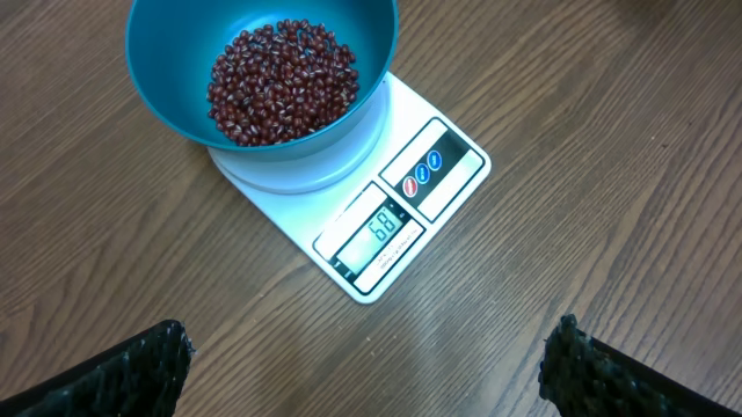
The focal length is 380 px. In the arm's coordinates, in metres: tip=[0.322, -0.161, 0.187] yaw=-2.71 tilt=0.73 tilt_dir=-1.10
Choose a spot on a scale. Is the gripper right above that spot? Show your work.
Scale: pixel (362, 200)
Where the gripper would land: (379, 324)
Error right in the image ~ -0.013 m
Error up in the image ~ 0.089 m
Image right, in the arm's axes = (cos(yaw), sin(yaw)) = (cos(-2.71), sin(-2.71)) = (-0.908, -0.418)
Image up, in the arm's axes = (-sin(yaw), cos(yaw)) = (0.418, -0.908)
Move = error right * image right + error up * image up = -0.013 * (-0.908, -0.418) + 0.089 * (0.418, -0.908) = (0.049, -0.075) m
New position = tip + move = (0.322, -0.161) + (0.049, -0.075) = (0.371, -0.236) m
Length of the move = sqrt(0.049**2 + (-0.075)**2) = 0.090 m
Lined up (within 0.02 m)? 0.090 >= 0.02, so no
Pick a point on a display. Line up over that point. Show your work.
Display: pixel (372, 236)
Where the gripper would land: (379, 324)
Error right in the image ~ -0.006 m
Error up in the image ~ 0.062 m
Image right, in the arm's axes = (cos(yaw), sin(yaw)) = (cos(-2.71), sin(-2.71)) = (-0.908, -0.418)
Image up, in the arm's axes = (-sin(yaw), cos(yaw)) = (0.418, -0.908)
Move = error right * image right + error up * image up = -0.006 * (-0.908, -0.418) + 0.062 * (0.418, -0.908) = (0.031, -0.054) m
New position = tip + move = (0.322, -0.161) + (0.031, -0.054) = (0.353, -0.215) m
Length of the move = sqrt(0.031**2 + (-0.054)**2) = 0.062 m
Already lined up (within 0.02 m)? 0.062 >= 0.02, so no
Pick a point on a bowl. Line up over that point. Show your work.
Bowl: pixel (181, 30)
Where the gripper would land: (379, 324)
Error right in the image ~ -0.142 m
Error up in the image ~ 0.199 m
Image right, in the arm's axes = (cos(yaw), sin(yaw)) = (cos(-2.71), sin(-2.71)) = (-0.908, -0.418)
Image up, in the arm's axes = (-sin(yaw), cos(yaw)) = (0.418, -0.908)
Move = error right * image right + error up * image up = -0.142 * (-0.908, -0.418) + 0.199 * (0.418, -0.908) = (0.212, -0.121) m
New position = tip + move = (0.322, -0.161) + (0.212, -0.121) = (0.534, -0.282) m
Length of the move = sqrt(0.212**2 + (-0.121)**2) = 0.244 m
Already lined up (within 0.02 m)? 0.244 >= 0.02, so no
